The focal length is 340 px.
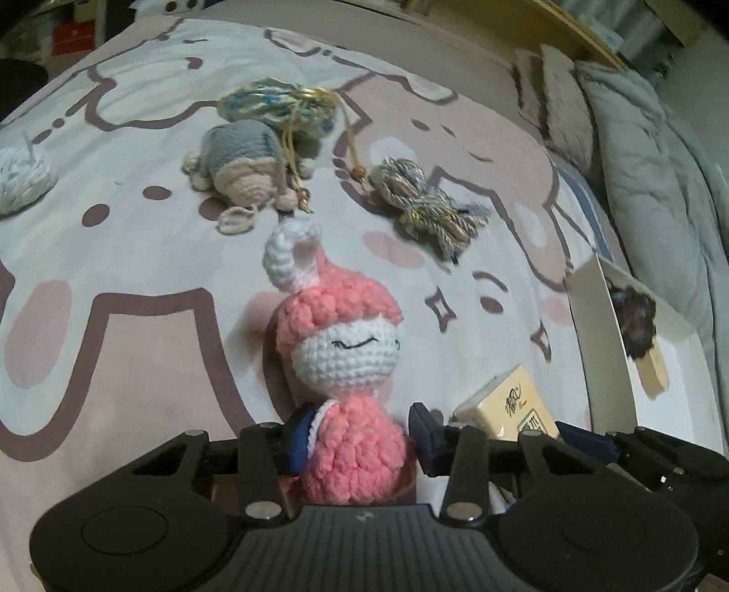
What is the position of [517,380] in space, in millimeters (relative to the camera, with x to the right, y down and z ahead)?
(95, 30, 196)

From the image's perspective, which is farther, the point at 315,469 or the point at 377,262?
the point at 377,262

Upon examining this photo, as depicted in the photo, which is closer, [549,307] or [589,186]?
[549,307]

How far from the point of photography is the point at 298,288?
0.409 ft

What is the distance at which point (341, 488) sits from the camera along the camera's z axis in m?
0.108

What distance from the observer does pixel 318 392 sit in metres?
0.130

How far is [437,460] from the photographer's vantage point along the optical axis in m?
0.105

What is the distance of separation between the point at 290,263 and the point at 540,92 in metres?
0.898

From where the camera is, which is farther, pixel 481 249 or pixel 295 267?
pixel 481 249

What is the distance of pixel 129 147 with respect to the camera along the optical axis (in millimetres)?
182

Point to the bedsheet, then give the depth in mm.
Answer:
(137, 283), 151 mm

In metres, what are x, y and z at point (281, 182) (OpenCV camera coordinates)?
(-0.052, -0.095, 0.196)

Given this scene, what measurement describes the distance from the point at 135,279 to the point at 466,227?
22.3cm

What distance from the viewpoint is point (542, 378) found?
0.768ft

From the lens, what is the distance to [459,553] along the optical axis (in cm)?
4.8

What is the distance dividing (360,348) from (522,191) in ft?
1.136

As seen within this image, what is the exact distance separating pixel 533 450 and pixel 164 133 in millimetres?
306

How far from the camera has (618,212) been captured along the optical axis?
0.493m
